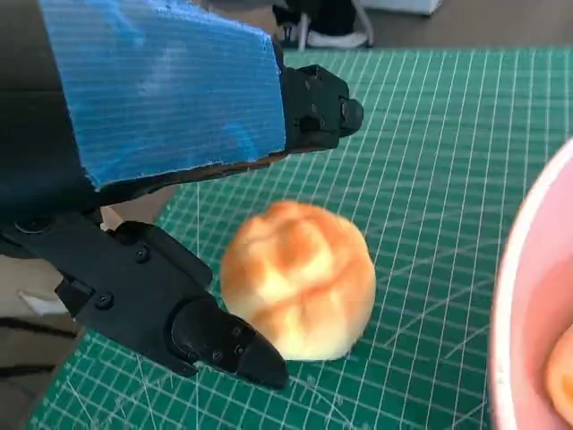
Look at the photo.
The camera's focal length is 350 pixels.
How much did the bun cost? I can't tell its price from the photo.
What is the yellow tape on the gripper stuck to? The tape is blue, on the upper black finger.
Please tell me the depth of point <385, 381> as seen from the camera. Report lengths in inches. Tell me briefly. It's about 6.2 inches away.
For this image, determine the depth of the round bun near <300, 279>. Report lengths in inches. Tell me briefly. Maybe 5.7 inches.
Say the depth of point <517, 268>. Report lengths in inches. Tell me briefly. It's about 2.8 inches away.
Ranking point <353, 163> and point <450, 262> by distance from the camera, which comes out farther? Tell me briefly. Point <353, 163>.
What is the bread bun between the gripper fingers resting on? It is resting on a mat marked with grid lines.
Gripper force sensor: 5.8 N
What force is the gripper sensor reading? 5.8 N
